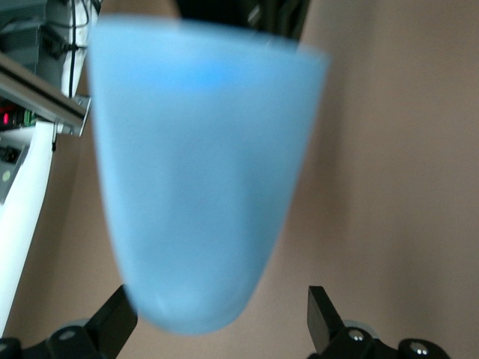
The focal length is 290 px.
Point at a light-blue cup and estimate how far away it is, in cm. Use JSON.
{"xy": [205, 108], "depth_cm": 13.8}
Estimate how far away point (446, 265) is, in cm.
40.8
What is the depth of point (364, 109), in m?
0.458
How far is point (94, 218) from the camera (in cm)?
48.9
